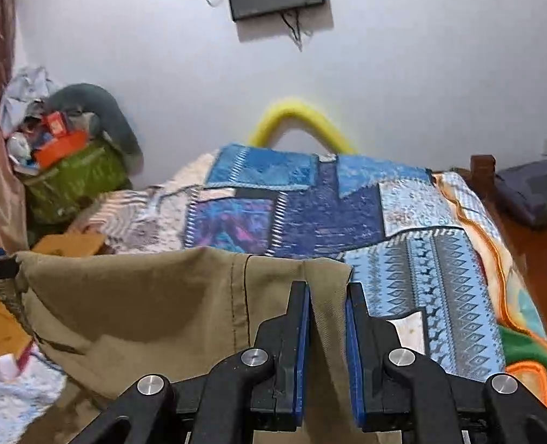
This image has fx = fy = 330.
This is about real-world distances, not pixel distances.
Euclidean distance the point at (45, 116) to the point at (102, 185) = 57 centimeters
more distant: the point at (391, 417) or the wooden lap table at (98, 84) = No wooden lap table in this image
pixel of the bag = (540, 189)
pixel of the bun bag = Not in frame
